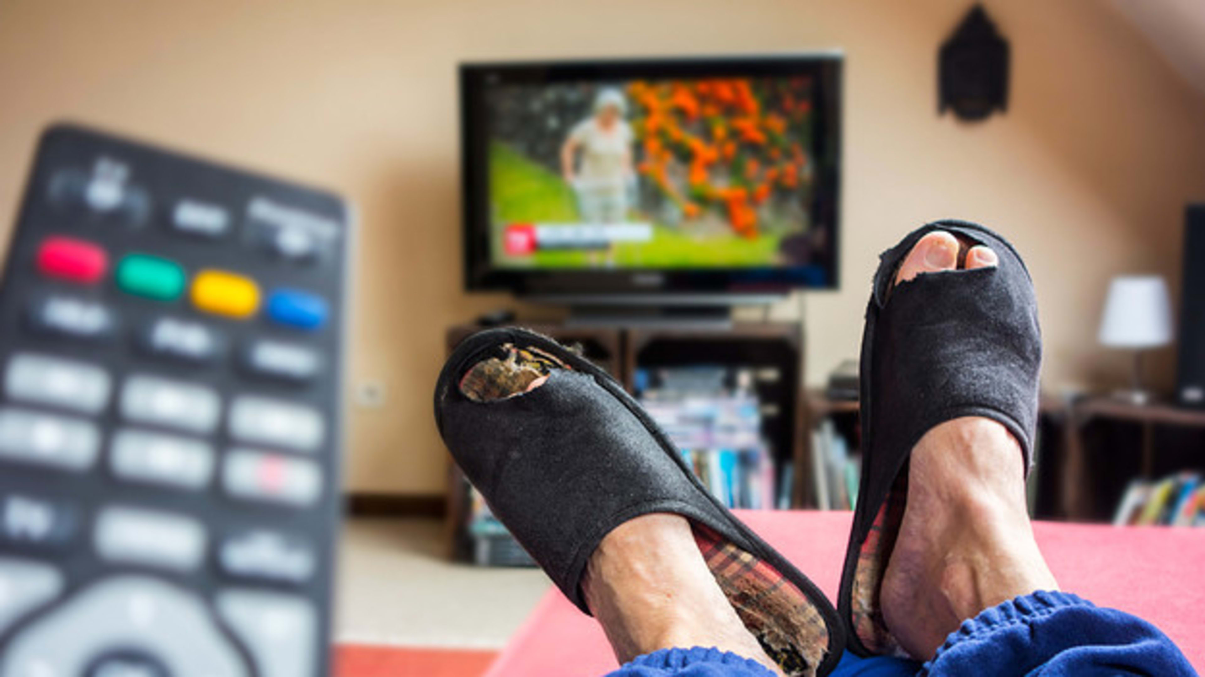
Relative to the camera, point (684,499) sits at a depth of 2.32 m.
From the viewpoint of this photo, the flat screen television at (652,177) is 4.26 m away.
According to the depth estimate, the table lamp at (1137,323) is 4.03 m from the camera.
